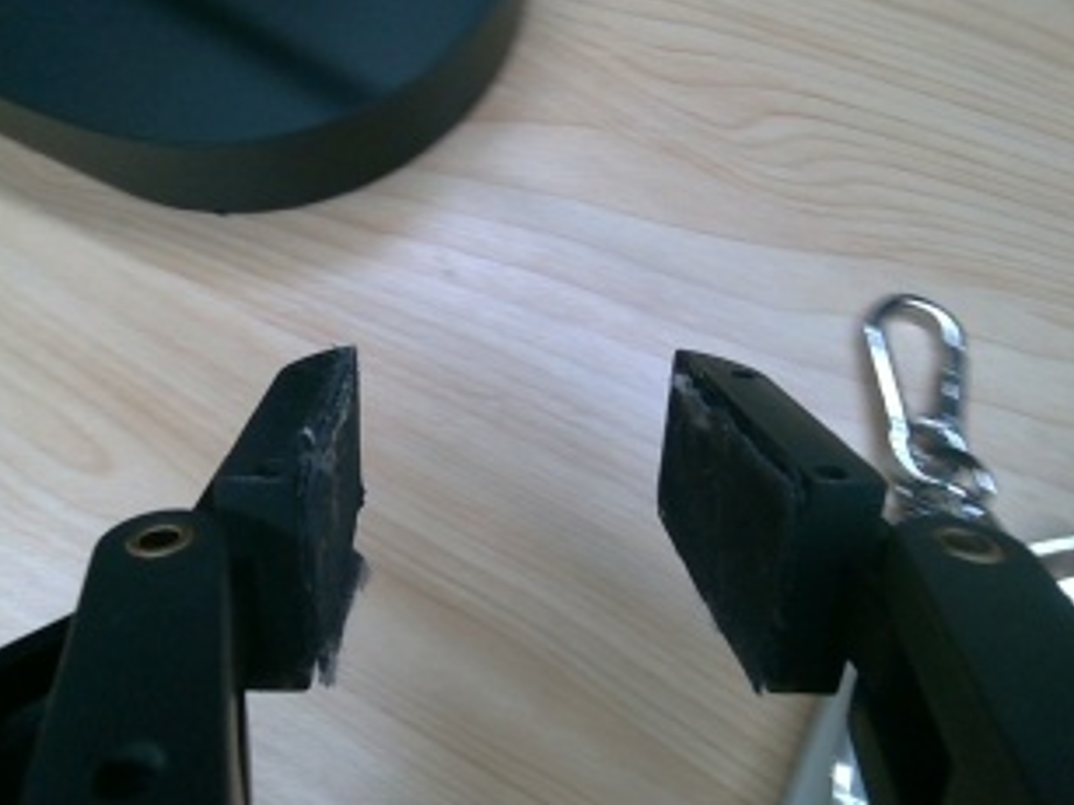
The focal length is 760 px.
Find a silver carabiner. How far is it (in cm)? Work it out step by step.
Pixel: (942, 481)
Endpoints: (887, 418), (963, 403)
Apparent size = √((963 − 887)² + (418 − 403)²) = 77 px
Real size ≈ 1.8 cm
Distance from the camera = focal length × real size / apparent size = 760 × 1.8 / 77 = 17.8 cm
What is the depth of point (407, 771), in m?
0.155
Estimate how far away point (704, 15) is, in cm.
20.7
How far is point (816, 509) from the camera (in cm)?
6.9
